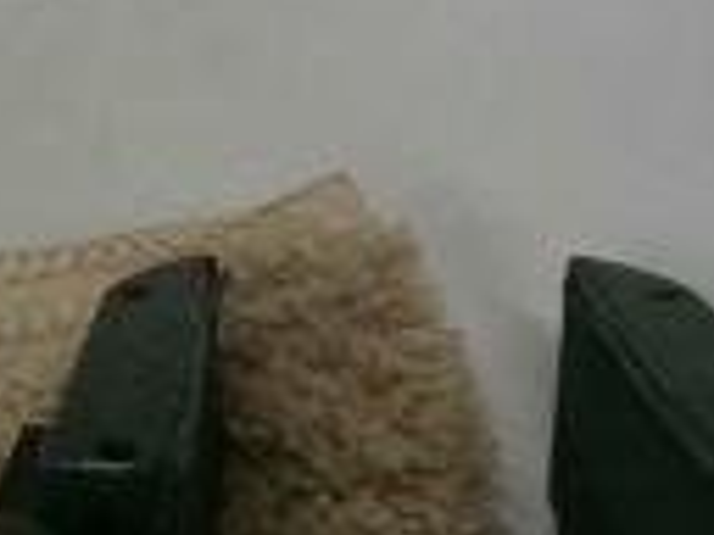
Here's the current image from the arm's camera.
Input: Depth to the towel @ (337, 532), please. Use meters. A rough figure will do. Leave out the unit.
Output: 0.09
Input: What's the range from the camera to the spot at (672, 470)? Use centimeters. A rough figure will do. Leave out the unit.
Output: 8
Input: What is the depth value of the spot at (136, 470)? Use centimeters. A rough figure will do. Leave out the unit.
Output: 7
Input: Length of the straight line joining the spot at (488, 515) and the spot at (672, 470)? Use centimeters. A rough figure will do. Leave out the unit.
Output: 2
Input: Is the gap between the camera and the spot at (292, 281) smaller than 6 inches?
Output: Yes
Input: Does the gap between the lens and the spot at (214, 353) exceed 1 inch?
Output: Yes
